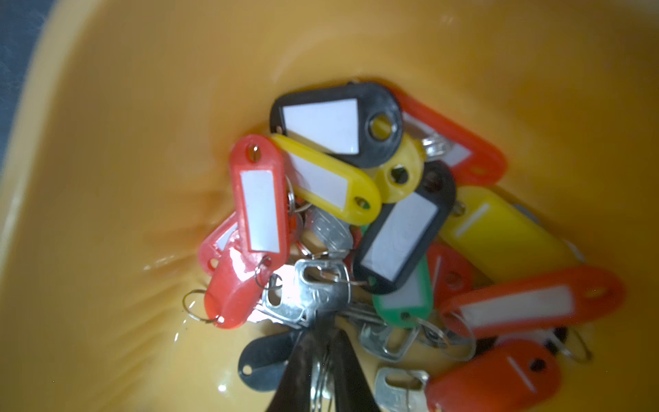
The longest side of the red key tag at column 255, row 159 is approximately 4.2cm.
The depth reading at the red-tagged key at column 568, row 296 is 6.9cm.
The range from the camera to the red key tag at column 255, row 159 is 8.3cm.
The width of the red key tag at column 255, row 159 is 2.0cm.
